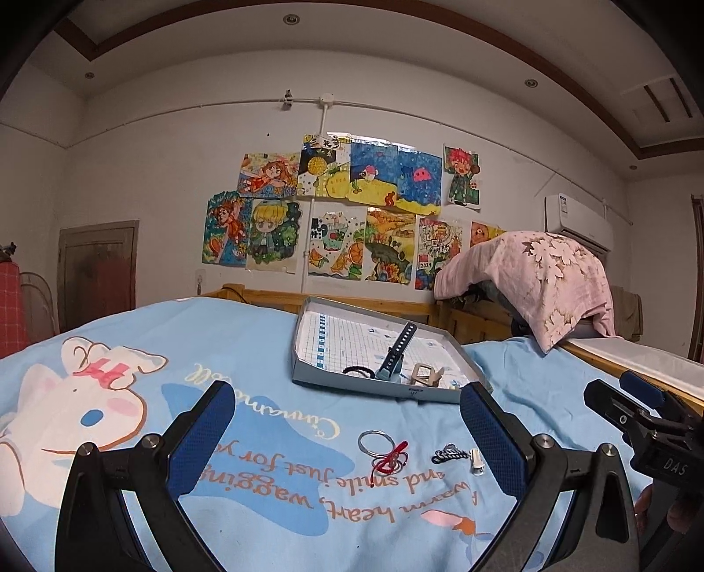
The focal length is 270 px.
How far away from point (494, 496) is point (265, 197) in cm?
137.7

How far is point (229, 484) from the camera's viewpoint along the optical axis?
0.165 m

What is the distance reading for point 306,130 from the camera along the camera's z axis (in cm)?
118.5

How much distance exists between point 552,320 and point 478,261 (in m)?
0.414

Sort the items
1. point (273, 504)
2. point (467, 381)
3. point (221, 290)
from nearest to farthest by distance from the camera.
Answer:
point (273, 504), point (467, 381), point (221, 290)

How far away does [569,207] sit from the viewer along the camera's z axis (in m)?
1.207

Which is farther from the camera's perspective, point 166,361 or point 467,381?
point 467,381

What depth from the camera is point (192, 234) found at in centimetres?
120.8

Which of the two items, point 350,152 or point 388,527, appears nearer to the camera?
point 388,527

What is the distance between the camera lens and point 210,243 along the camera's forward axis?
1.226 metres

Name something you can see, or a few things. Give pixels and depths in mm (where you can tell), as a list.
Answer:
- grey shallow tray [352, 382]: 370 mm
- silver ring [374, 441]
- blue watch [396, 352]: 382 mm
- dark braided clip [449, 453]: 275 mm
- red cord [390, 458]
- white hair clip [477, 461]

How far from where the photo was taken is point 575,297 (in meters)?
0.574

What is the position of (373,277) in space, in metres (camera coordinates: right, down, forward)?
(0.129, -0.142, 1.335)

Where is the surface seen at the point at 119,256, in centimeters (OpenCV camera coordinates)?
(-135.1, -29.3, 116.6)

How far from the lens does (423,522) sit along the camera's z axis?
0.167 metres

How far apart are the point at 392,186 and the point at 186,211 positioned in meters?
1.085

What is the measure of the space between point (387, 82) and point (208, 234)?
4.362ft

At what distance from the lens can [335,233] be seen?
1283mm
